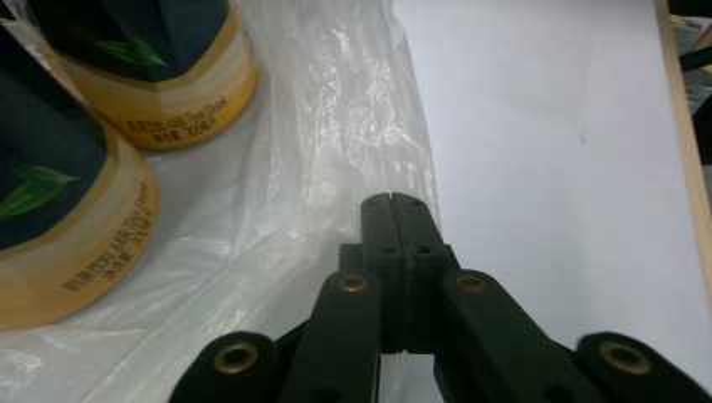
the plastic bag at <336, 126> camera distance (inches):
5
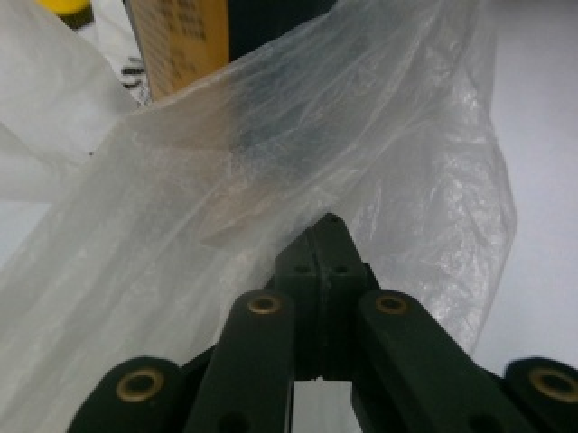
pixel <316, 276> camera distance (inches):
3
